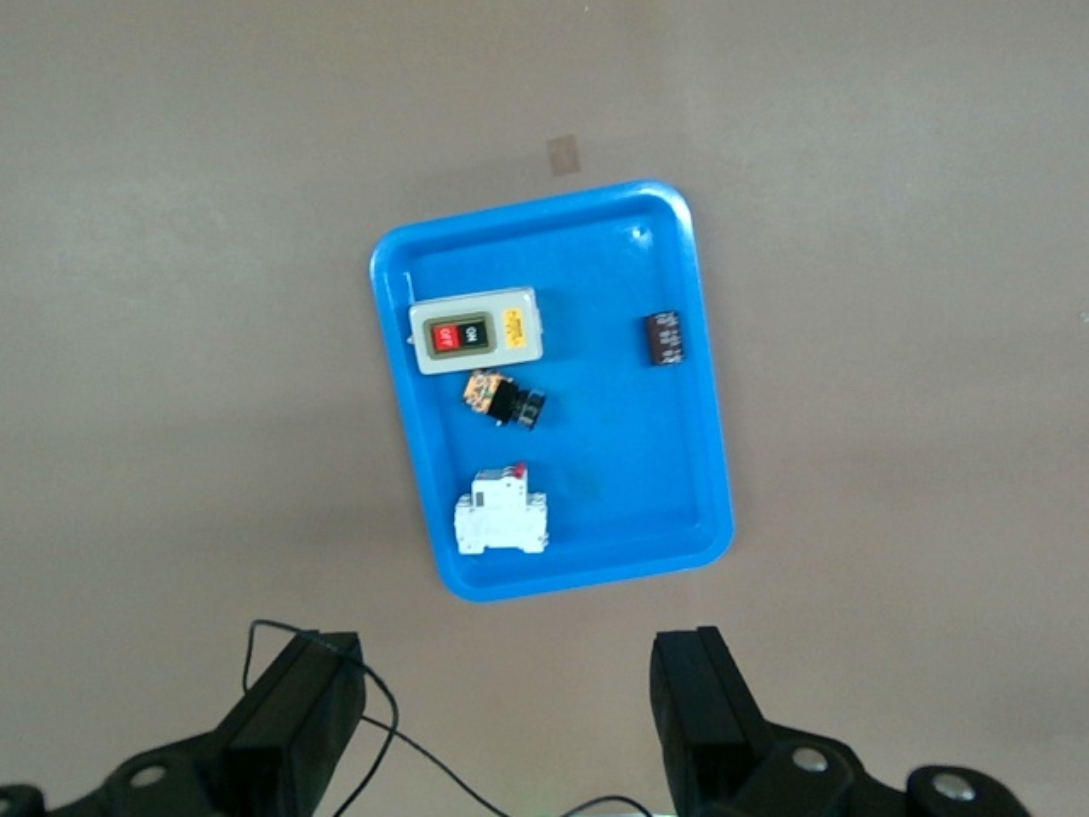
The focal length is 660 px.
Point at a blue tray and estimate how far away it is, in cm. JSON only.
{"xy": [596, 479], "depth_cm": 59.7}
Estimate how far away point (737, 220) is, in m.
0.546
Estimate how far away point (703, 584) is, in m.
0.616
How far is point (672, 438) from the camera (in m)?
0.587
